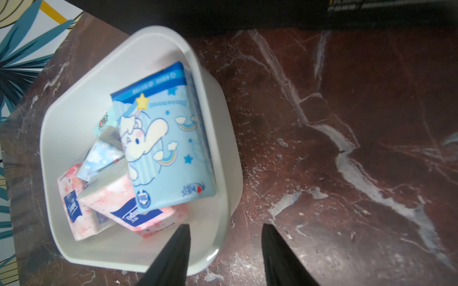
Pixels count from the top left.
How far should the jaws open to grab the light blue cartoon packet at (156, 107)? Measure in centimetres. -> 5.1 centimetres
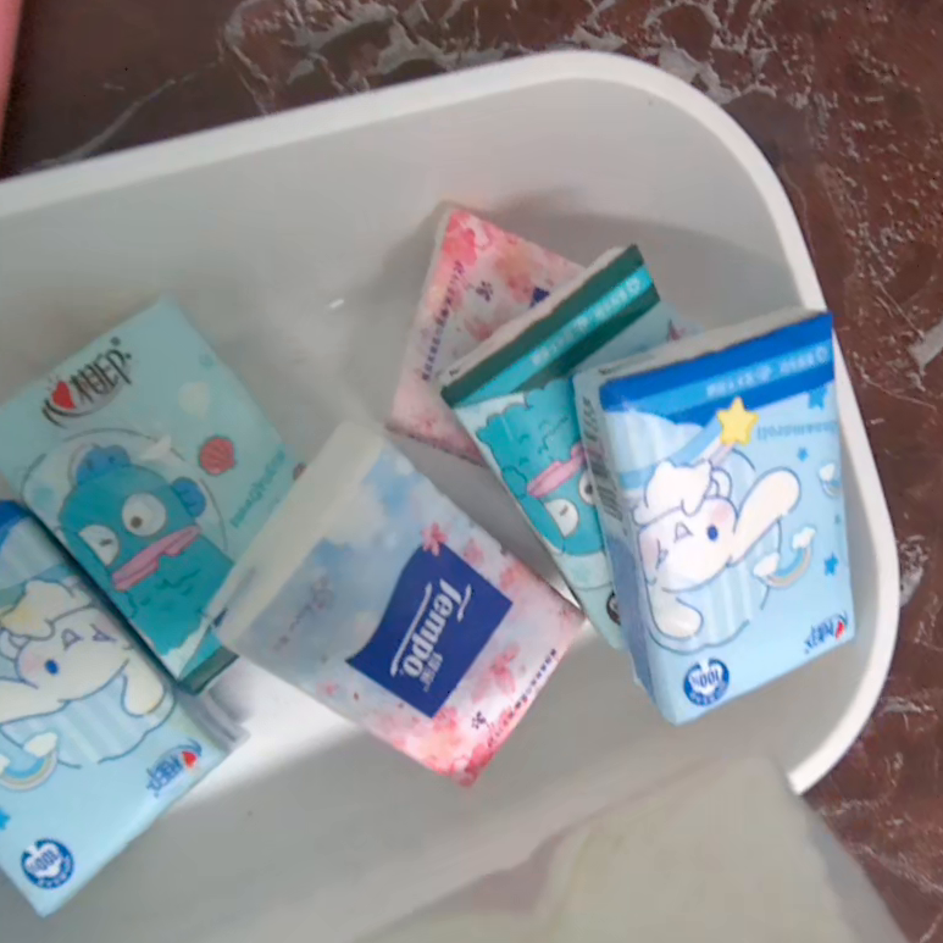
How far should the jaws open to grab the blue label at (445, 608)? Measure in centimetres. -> 2.5 centimetres
